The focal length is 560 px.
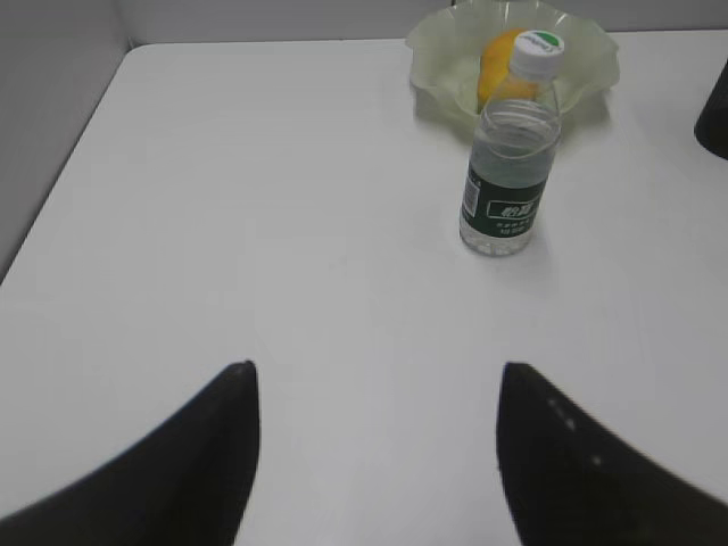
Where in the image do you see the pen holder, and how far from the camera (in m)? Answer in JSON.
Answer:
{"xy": [716, 114], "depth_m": 0.518}

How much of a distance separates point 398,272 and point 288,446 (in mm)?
158

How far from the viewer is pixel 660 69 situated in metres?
0.627

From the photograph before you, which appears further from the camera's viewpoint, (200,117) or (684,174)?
(200,117)

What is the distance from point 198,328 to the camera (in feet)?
1.345

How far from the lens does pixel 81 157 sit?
1.793 feet

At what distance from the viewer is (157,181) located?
0.520 metres

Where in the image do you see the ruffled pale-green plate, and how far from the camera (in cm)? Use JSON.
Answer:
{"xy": [438, 51], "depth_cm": 60.2}

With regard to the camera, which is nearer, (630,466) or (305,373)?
(630,466)

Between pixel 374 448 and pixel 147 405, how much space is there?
15.2 centimetres

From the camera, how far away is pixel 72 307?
42.5 cm

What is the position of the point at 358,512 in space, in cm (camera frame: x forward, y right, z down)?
(32.3, -0.3, 14.9)

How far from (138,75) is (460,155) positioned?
382mm

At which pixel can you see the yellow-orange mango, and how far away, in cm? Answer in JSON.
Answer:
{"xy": [497, 64], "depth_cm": 54.8}

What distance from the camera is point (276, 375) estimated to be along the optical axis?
1.255 feet

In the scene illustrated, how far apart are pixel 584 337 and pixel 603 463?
1.120 feet

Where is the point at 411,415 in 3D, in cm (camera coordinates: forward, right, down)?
(36.1, 3.0, 10.5)

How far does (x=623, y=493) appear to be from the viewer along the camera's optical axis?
0.072 meters

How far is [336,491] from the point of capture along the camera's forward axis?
13.01 inches

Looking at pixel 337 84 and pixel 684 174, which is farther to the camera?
pixel 337 84

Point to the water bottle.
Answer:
(509, 171)
